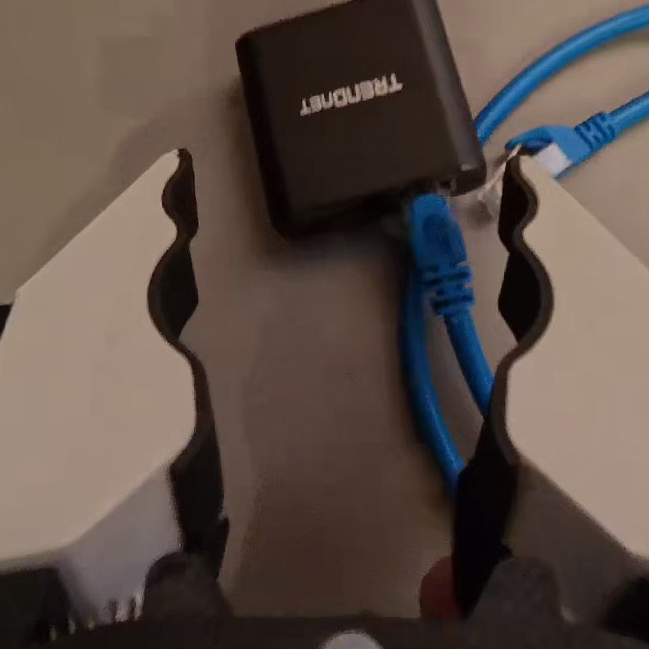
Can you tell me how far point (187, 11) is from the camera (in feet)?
0.592

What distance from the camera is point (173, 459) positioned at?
0.074 metres

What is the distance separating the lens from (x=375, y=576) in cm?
16.4

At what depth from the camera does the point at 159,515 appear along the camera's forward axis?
0.073 metres

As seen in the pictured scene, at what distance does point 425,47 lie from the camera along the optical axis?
0.489 ft

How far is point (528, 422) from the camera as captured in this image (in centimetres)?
7.7

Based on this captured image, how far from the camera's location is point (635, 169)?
172 millimetres

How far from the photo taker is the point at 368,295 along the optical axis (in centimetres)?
17.0

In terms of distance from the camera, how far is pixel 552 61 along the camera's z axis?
6.62 inches
